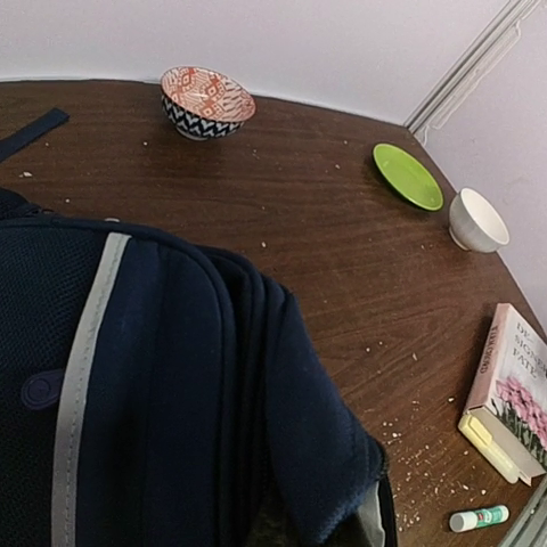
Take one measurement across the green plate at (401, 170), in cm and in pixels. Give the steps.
Actual span ≈ 15.3 cm
Edges: (376, 145), (439, 208)
Span in the image = √((439 − 376)² + (208 − 145)²) = 89 px
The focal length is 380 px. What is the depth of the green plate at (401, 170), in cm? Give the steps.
Distance from the camera = focal length × actual span ÷ span in the image = 380 × 15.3 ÷ 89 = 65.3 cm
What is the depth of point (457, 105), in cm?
76.8
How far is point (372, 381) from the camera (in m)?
0.367
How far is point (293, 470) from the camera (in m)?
0.076
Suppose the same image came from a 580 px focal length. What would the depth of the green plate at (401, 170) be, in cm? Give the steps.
Distance from the camera = focal length × actual span ÷ span in the image = 580 × 15.3 ÷ 89 = 99.7 cm
